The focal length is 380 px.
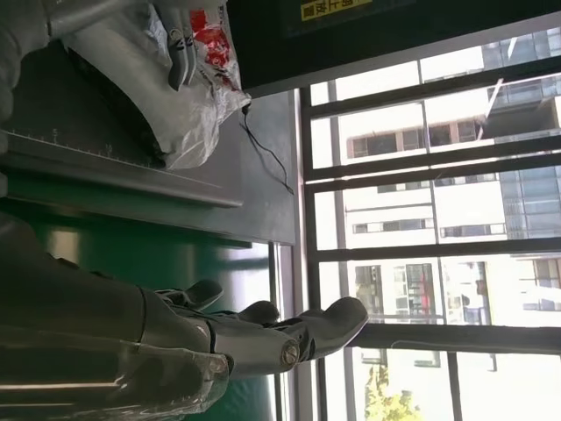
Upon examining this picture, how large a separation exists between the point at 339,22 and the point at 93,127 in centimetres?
33.7

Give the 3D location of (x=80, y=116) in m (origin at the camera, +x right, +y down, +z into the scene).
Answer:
(-0.156, -0.073, 0.287)

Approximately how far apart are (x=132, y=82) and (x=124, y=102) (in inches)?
1.13

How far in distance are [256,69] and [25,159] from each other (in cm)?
33.0

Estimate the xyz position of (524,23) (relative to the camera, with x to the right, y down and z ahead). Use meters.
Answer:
(0.263, -0.202, 0.417)

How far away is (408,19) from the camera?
45.6 centimetres

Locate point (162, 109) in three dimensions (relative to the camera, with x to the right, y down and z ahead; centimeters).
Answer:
(-9.9, -8.4, 31.2)

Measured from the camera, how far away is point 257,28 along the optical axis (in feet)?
1.69

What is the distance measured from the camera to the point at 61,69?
0.28 metres

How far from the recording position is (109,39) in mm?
276

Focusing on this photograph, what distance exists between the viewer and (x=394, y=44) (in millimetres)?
457

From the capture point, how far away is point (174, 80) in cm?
30.2

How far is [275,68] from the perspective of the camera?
1.628 feet

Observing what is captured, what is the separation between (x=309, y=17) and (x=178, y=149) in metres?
0.29

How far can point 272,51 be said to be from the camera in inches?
19.76

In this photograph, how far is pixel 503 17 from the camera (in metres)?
0.42
